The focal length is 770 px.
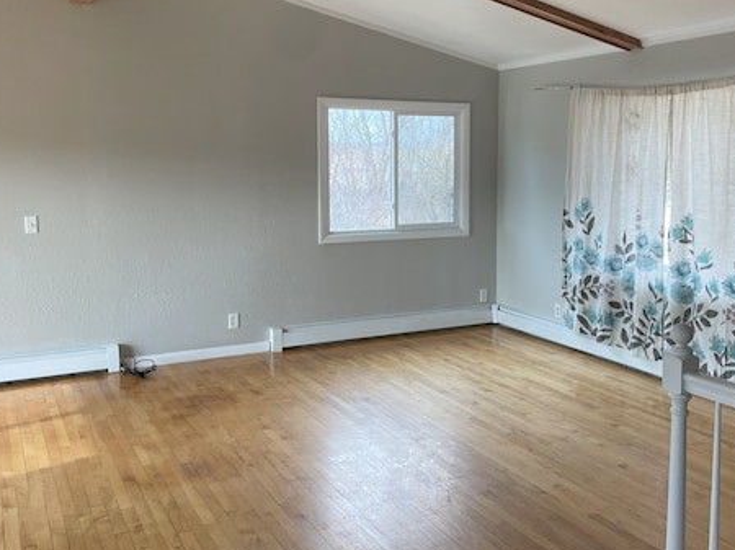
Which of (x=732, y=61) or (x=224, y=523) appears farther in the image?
(x=732, y=61)

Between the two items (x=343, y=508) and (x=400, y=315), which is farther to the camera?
(x=400, y=315)

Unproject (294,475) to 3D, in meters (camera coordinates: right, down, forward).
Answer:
(-0.34, 0.96, 3.78)

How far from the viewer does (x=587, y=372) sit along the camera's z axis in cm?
545

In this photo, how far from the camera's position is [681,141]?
4.80 m

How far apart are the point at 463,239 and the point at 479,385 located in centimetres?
195

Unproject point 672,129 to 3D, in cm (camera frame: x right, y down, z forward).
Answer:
(197, -94, 486)

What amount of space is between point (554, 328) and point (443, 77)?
2321 mm

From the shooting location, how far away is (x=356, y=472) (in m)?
3.81

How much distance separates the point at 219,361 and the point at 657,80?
3729 millimetres

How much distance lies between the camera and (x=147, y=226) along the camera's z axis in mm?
5646

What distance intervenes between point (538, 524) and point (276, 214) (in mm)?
3514

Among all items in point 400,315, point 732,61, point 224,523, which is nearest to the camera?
point 224,523

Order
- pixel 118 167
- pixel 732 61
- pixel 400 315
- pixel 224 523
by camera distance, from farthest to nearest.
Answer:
1. pixel 400 315
2. pixel 118 167
3. pixel 732 61
4. pixel 224 523

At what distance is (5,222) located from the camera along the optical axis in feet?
17.2

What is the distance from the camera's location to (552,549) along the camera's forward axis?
301 cm

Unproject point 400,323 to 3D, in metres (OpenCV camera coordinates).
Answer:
(0.29, 0.42, 6.64)

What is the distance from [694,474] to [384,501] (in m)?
1.51

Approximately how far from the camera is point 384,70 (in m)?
6.28

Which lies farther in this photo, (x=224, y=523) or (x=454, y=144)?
(x=454, y=144)

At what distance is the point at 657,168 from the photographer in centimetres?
501

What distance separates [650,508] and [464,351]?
2.84 m

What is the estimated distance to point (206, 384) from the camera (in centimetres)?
534
